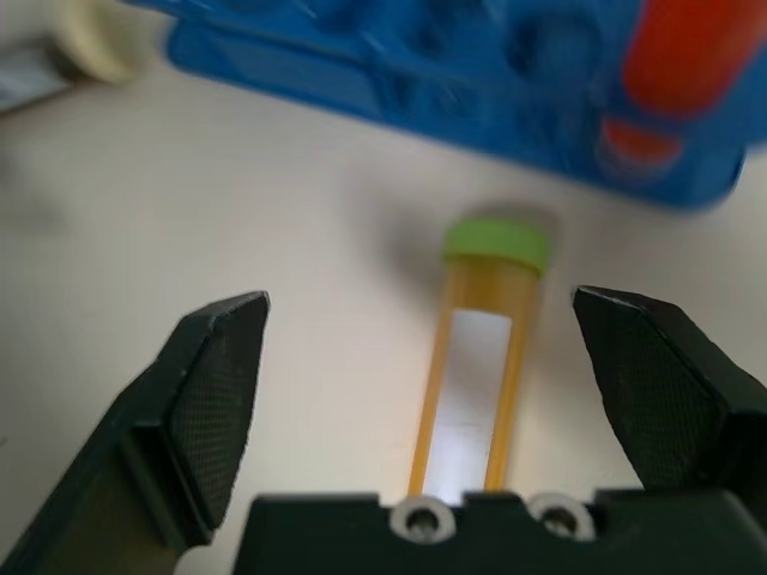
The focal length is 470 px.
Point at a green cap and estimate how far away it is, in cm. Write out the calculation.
Position in the image: (518, 242)
Edge pixels: (447, 234), (550, 251)
Apparent size = sqrt((550 - 447)**2 + (251 - 234)**2) = 104 px
Real size ~ 3.1 cm
Distance from the camera = focal length * real size / apparent size = 470 * 3.1 / 104 = 14.0 cm
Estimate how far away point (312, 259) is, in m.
0.173
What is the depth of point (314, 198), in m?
0.178
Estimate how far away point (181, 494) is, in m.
0.066
